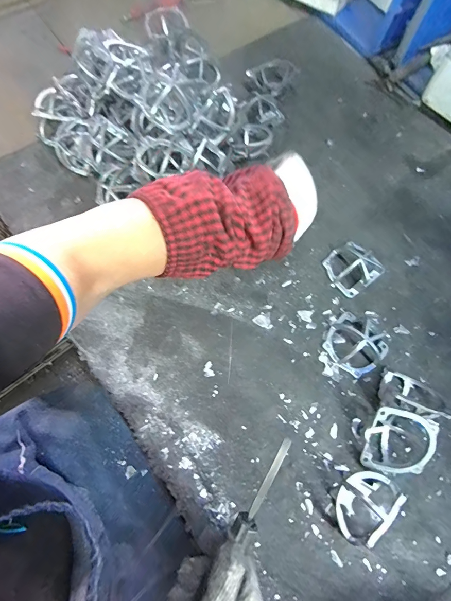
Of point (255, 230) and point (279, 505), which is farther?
point (279, 505)

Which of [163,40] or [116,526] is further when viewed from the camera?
[163,40]

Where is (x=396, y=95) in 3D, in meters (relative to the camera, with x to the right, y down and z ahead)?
(0.343, -0.411, 0.632)

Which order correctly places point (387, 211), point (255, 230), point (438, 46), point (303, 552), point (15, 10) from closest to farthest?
point (255, 230) < point (303, 552) < point (387, 211) < point (438, 46) < point (15, 10)

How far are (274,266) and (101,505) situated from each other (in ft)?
1.427

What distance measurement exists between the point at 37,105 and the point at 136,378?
510 millimetres

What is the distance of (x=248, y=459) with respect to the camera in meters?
0.418

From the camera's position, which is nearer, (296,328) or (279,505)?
(279,505)

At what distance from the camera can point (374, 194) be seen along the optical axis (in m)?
0.555

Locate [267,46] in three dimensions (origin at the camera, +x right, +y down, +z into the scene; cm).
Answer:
(9.0, -53.8, 66.7)

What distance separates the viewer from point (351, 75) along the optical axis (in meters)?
0.646

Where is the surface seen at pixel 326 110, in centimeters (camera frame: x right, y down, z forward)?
(19.7, -37.2, 61.8)

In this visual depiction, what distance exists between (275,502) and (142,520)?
19.9cm

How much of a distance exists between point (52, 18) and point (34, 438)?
0.941 m

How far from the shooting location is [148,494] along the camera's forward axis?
1.527 feet

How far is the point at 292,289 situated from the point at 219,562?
35.3cm

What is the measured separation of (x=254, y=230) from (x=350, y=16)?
0.704m

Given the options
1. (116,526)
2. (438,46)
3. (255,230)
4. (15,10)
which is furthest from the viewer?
(15,10)

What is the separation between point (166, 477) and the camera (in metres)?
0.412

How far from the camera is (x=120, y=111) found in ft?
1.819

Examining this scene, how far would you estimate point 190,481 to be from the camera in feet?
1.341

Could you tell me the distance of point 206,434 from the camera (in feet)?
1.405

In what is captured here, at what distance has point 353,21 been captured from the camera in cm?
68.5
